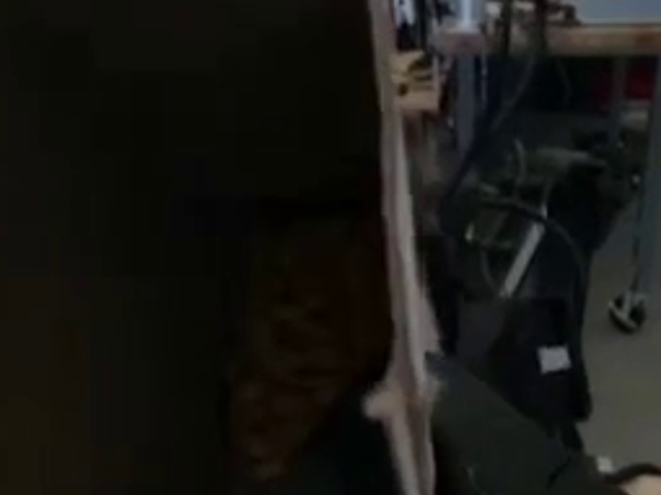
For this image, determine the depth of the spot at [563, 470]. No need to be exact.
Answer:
0.07 meters.
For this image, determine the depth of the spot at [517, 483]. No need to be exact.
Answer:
0.07 meters.
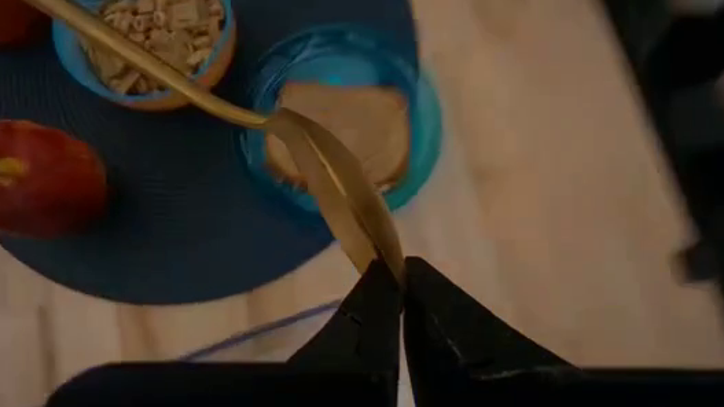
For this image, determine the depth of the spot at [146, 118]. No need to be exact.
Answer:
0.35 meters.
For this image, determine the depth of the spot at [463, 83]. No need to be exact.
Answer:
0.36 meters.
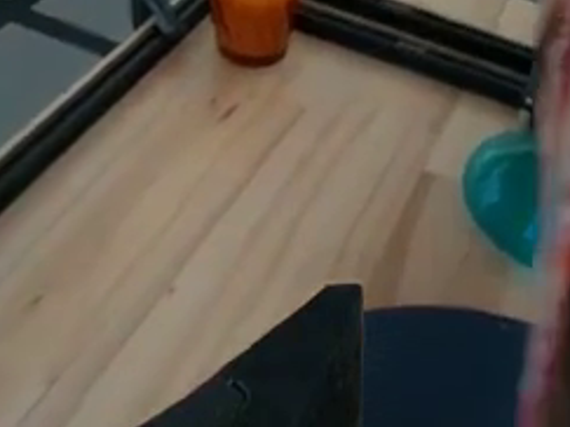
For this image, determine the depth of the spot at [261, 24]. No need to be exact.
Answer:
0.66 meters.
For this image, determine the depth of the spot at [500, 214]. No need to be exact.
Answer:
0.58 meters.
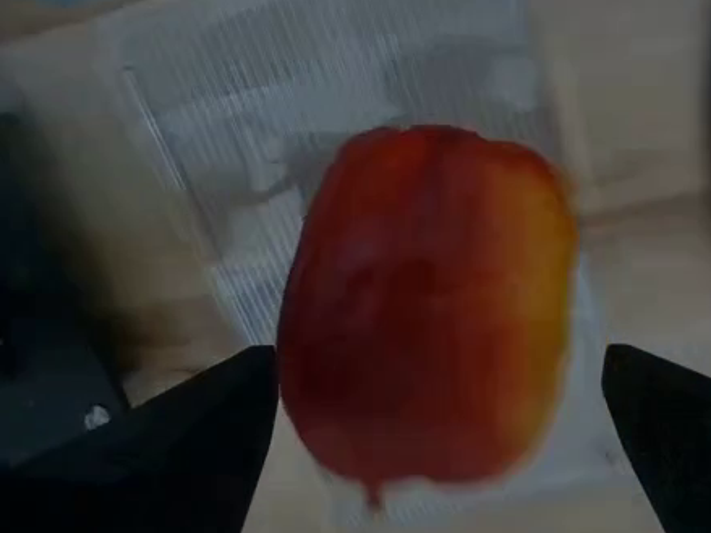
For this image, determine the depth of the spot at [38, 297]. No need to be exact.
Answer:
0.17 meters.
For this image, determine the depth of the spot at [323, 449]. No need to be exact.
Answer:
0.11 meters.
